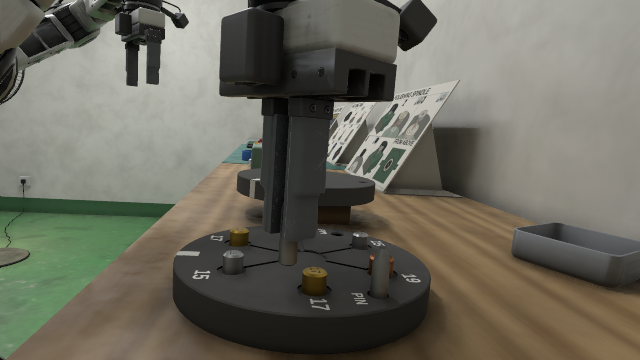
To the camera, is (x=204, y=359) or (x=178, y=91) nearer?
(x=204, y=359)

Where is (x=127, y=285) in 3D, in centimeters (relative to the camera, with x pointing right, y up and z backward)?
(-15.2, -8.4, -30.7)

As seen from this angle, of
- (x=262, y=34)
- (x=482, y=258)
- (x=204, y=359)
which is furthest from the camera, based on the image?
(x=482, y=258)

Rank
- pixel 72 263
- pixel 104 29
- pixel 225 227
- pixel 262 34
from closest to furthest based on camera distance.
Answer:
1. pixel 262 34
2. pixel 225 227
3. pixel 72 263
4. pixel 104 29

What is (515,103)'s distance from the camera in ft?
2.544

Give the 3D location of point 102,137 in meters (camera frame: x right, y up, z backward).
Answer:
(-2.055, 0.402, -3.661)

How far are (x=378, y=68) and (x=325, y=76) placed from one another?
32 mm

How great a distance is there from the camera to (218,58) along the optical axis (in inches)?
146.09

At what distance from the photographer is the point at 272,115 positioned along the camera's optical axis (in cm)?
23.6

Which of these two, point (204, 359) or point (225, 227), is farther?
point (225, 227)

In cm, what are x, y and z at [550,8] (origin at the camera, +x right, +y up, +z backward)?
(41.3, 30.7, -69.3)

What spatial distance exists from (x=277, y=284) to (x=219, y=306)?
4.4 centimetres

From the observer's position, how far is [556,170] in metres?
0.658

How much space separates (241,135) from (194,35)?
40.29 inches

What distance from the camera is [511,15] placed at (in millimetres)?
804

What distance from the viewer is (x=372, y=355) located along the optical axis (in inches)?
9.29

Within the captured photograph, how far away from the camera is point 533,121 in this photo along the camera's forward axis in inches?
28.38

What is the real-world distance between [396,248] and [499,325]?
11.4cm

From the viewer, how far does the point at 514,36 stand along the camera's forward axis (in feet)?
2.593

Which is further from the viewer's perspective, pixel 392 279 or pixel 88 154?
pixel 88 154

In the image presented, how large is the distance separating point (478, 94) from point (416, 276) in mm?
730

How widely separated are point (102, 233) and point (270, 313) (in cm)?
345.8

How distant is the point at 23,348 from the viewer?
0.712 feet
